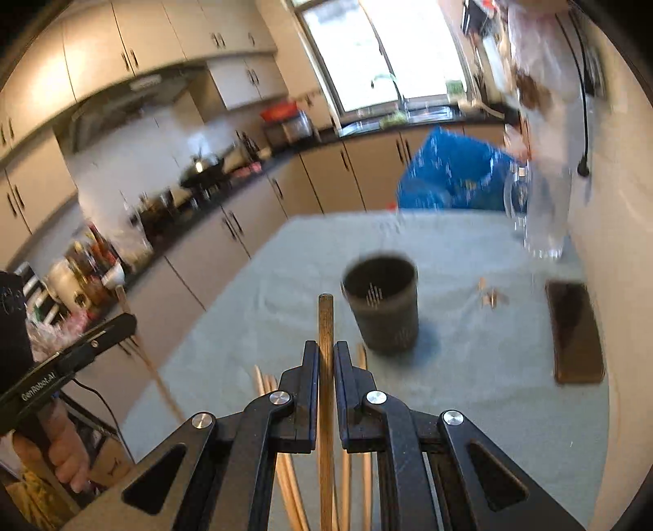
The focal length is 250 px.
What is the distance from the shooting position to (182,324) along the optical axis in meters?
1.023

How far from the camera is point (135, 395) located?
31.42 inches

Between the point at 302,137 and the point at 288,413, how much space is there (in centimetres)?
175.8

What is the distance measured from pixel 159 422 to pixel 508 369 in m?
0.497

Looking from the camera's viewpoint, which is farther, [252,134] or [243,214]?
[252,134]

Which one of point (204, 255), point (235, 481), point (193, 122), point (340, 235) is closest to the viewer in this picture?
point (235, 481)

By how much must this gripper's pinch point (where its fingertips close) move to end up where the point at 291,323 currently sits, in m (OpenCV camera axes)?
(-0.048, 0.028, 0.253)

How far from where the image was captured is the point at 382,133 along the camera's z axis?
1215mm

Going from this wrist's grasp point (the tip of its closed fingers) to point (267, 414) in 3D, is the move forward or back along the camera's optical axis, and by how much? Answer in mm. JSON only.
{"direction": "back", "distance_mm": 61}

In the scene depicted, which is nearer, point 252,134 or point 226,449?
point 226,449

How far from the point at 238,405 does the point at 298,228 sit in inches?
18.07

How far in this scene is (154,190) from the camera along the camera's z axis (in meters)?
1.244

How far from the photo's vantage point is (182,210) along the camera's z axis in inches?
49.99

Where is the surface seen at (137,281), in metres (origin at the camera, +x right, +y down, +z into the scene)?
(-0.756, -0.002, 0.827)

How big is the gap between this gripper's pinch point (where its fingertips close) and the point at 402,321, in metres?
0.141

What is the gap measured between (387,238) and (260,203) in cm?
107.1

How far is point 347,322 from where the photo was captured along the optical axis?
34.6 cm

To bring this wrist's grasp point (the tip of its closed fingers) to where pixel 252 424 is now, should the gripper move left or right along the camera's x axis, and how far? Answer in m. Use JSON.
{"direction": "left", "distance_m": 0.022}

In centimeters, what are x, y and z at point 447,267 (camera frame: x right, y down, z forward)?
(19.6, -2.3, 35.5)

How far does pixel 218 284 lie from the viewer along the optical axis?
1183mm

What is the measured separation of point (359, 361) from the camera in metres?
0.291

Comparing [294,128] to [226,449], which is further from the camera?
[294,128]

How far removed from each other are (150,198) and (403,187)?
116.8 cm

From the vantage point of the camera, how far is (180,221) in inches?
42.61

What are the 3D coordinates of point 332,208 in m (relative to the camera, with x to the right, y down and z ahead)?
(0.081, -0.538, 1.790)

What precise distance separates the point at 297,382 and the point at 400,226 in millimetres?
455

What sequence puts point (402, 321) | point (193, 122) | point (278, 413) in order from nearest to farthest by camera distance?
point (278, 413)
point (402, 321)
point (193, 122)
